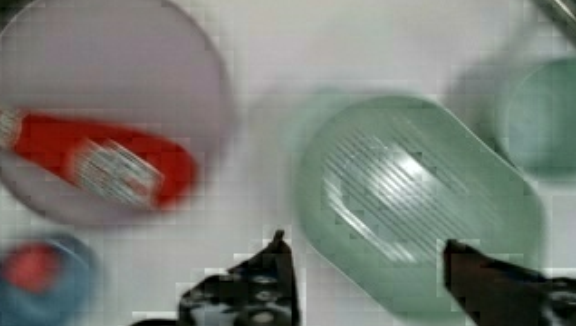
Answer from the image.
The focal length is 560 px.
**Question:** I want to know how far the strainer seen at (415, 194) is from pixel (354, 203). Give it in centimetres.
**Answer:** 6.0 centimetres

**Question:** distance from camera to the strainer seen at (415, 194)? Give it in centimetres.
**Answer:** 55.2 centimetres

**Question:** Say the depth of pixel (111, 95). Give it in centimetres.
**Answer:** 54.3 centimetres

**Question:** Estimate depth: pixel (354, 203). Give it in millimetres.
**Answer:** 556 millimetres

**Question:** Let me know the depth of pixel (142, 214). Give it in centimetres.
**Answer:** 56.2 centimetres

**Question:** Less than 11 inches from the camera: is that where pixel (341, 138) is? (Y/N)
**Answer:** N

